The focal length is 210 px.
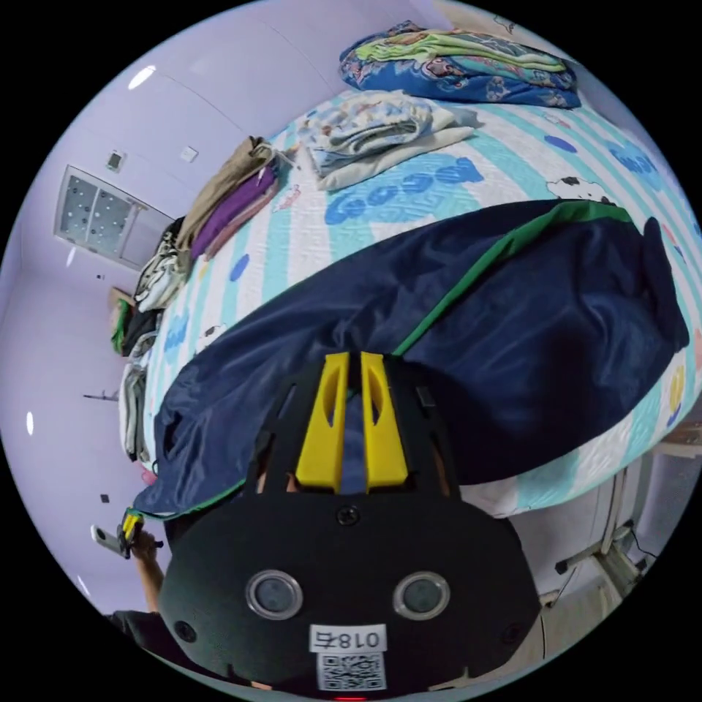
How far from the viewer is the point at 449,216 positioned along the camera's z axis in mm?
194

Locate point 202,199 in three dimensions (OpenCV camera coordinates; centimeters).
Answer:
(-42.0, -43.7, 38.0)

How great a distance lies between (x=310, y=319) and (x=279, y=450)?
0.594ft

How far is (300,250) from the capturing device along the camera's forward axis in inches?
11.47

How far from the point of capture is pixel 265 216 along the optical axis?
15.35 inches

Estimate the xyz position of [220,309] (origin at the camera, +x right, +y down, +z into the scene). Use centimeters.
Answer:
(-27.9, -9.9, 37.7)

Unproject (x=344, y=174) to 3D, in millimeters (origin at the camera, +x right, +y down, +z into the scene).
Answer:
(-14, -309, 269)

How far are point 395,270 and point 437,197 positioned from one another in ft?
0.451

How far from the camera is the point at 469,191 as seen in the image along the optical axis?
0.188 meters

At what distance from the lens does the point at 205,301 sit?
17.05 inches

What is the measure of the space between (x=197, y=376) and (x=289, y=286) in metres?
0.250

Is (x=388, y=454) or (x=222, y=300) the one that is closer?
(x=388, y=454)

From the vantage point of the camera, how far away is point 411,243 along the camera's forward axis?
190 mm

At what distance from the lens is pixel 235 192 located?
378 mm

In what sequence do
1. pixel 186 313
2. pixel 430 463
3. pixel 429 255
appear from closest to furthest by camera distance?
1. pixel 430 463
2. pixel 429 255
3. pixel 186 313

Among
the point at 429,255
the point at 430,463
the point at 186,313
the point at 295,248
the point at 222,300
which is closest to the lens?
the point at 430,463

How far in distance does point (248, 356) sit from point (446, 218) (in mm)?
313

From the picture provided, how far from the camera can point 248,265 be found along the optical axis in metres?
0.359

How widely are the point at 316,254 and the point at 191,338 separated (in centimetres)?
40.6

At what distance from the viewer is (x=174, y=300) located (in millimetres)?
601

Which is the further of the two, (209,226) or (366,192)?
(209,226)

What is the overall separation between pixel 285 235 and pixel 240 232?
0.229 m

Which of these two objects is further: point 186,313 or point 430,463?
point 186,313
